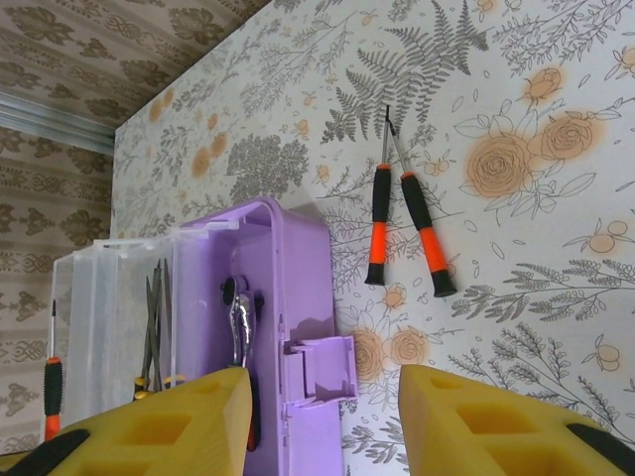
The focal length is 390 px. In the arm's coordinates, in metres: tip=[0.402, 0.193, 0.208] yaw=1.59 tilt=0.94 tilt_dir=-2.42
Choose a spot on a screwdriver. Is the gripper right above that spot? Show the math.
Screwdriver: at (413, 193)
Where the gripper would land: (531, 346)
Gap right in the image ≈ -0.062 m
Gap up in the image ≈ 0.108 m
Image right, in the arm's axes = (cos(yaw), sin(yaw)) = (cos(1.59), sin(1.59)) = (-0.019, 1.000)
Image up, in the arm's axes = (-sin(yaw), cos(yaw)) = (-1.000, -0.019)
Move = gap right * image right + gap up * image up = -0.062 * (-0.019, 1.000) + 0.108 * (-1.000, -0.019) = (-0.107, -0.064) m
Goal = tip + move = (0.402, 0.193) + (-0.107, -0.064) = (0.295, 0.129) m
Distance to move = sqrt((-0.107)^2 + (-0.064)^2) = 0.125 m
Lined up (within 0.02 m)? 0.125 >= 0.02, so no
